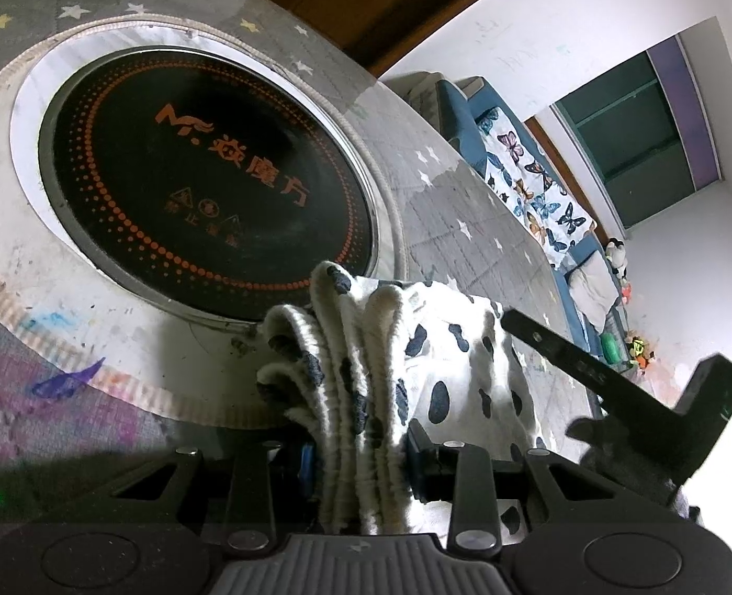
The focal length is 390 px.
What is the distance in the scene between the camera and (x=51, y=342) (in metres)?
0.102

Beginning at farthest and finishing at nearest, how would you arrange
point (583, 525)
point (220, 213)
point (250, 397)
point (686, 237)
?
1. point (686, 237)
2. point (220, 213)
3. point (250, 397)
4. point (583, 525)

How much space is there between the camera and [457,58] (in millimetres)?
1824

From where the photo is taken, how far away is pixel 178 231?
167 mm

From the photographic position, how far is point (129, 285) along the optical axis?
13.7cm

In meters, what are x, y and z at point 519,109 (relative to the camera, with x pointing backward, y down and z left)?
(-2.020, -1.151, -0.915)

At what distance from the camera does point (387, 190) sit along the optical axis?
333mm

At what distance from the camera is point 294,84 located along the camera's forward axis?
1.030 feet

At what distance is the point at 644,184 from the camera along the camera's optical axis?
2.901 metres

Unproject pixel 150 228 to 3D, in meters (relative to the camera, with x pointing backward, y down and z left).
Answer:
(-0.156, -0.033, 0.097)

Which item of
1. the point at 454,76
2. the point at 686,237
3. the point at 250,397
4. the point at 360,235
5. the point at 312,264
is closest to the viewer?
the point at 250,397

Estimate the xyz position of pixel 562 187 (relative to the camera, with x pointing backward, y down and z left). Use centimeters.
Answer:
(-221.5, -73.4, -125.8)

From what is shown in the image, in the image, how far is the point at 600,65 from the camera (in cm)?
167.7

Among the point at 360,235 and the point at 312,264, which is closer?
the point at 312,264

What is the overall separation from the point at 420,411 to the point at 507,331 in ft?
0.469

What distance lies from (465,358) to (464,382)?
16 millimetres

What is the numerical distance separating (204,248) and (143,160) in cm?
6.1

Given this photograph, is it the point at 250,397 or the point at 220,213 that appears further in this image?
the point at 220,213

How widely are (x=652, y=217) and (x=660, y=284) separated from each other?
816mm

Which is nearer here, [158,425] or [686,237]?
[158,425]

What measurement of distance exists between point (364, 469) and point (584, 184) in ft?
11.007

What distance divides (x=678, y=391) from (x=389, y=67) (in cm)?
306.3

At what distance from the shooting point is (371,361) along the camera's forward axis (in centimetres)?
12.3
